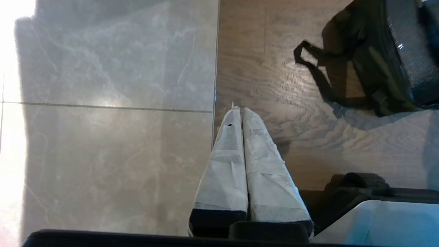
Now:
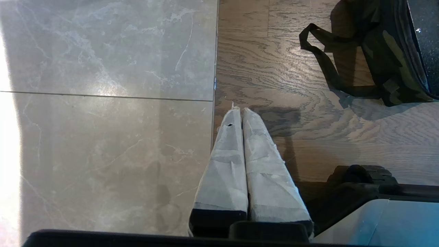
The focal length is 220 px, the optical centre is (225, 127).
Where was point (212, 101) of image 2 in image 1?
[212, 112]
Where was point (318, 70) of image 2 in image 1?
[312, 83]
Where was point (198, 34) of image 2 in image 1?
[199, 50]
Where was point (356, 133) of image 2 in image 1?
[350, 143]
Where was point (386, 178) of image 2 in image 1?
[379, 184]
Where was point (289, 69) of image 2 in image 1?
[285, 82]
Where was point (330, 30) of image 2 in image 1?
[321, 46]
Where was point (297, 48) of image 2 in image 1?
[292, 62]
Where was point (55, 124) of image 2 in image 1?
[61, 134]
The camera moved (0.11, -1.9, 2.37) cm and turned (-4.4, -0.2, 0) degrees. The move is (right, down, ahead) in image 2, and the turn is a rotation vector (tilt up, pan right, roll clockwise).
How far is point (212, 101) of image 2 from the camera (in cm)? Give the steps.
In image 1: (212, 112)
Lens distortion: small
With the camera's turn undone = (212, 112) rotated by (4.4, 0.2, 0) degrees = (213, 95)
Parallax in y = 95 − 101 = -6 px, too small to triangulate
Depth by eye ≈ 55.2 cm
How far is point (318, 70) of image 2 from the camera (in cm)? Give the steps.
In image 1: (312, 83)
Lens distortion: small
With the camera's turn undone = (312, 83) rotated by (4.4, 0.2, 0) degrees = (315, 65)
Parallax in y = 65 − 70 = -5 px, too small to triangulate
Depth by eye ≈ 54.7 cm
